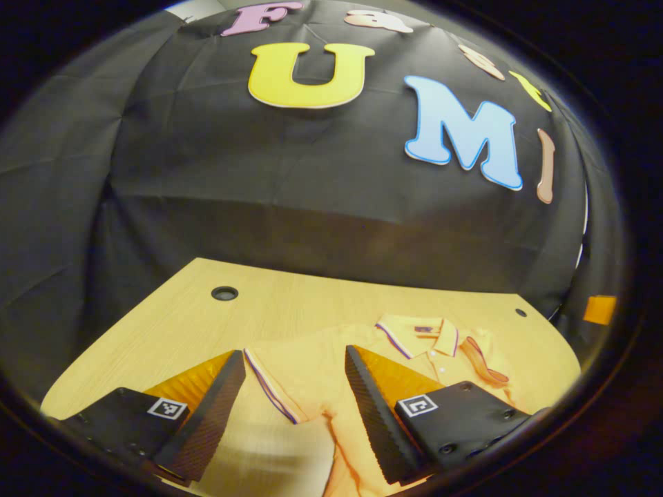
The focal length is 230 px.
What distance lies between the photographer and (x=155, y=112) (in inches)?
15.15

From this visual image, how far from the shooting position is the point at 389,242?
53.8cm

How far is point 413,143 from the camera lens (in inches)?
17.77

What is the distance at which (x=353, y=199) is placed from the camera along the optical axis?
0.501 meters

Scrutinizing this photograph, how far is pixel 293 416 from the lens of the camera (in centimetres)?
18.2

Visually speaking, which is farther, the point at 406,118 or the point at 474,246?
the point at 474,246

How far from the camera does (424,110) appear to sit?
41.5cm

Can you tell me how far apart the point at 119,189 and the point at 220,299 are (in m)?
0.573

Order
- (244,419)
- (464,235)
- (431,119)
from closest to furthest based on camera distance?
(244,419) → (431,119) → (464,235)

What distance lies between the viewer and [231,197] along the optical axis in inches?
19.31

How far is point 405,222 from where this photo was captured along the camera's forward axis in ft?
1.704

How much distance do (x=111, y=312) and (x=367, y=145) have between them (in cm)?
112.3

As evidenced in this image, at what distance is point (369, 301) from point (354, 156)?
37.8cm

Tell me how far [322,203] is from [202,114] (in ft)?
1.436

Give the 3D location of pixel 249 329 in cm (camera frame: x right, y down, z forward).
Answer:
(-13.3, 15.5, 32.8)

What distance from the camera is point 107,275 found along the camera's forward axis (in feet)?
1.637

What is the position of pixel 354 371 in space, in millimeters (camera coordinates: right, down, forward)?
(17, 85, 116)

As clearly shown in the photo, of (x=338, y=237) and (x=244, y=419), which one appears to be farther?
(x=338, y=237)

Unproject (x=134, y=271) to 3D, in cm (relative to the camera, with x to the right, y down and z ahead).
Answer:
(-68.0, 8.8, 54.0)

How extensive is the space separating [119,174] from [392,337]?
0.922 m

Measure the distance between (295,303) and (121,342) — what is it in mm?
342

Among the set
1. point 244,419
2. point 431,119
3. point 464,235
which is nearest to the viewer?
point 244,419
